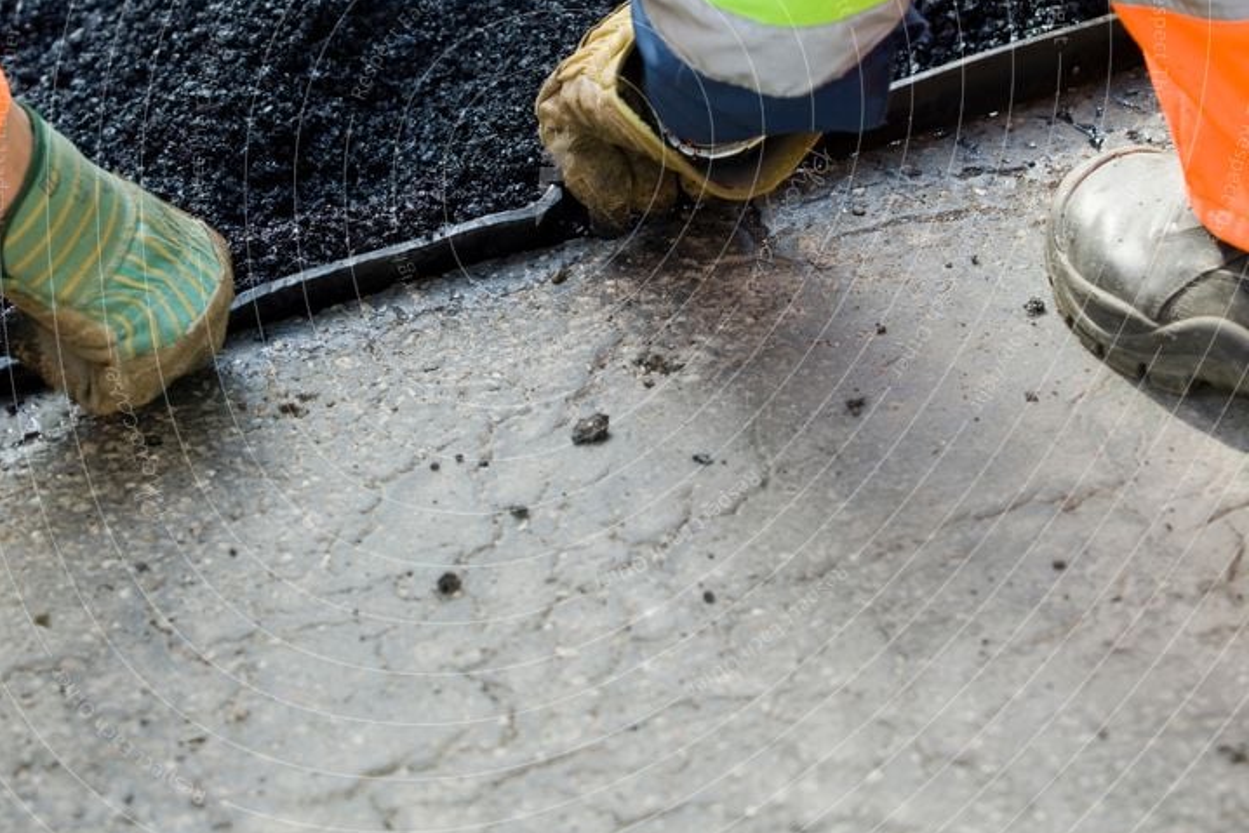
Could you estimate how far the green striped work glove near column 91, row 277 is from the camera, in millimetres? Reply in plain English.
The green striped work glove near column 91, row 277 is at a depth of 1348mm.
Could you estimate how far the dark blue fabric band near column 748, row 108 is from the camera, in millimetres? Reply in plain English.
The dark blue fabric band near column 748, row 108 is at a depth of 1297mm.
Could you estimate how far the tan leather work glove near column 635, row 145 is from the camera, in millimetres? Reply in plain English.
The tan leather work glove near column 635, row 145 is at a depth of 1391mm.
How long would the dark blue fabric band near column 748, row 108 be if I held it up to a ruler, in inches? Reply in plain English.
The overall length of the dark blue fabric band near column 748, row 108 works out to 4.9in.
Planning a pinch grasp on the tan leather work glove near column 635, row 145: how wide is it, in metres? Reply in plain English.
Side to side, the width of the tan leather work glove near column 635, row 145 is about 0.127m.
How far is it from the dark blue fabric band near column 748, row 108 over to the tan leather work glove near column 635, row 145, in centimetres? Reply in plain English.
Measured in 3D, the distance from the dark blue fabric band near column 748, row 108 to the tan leather work glove near column 635, row 145 is 11.0cm.
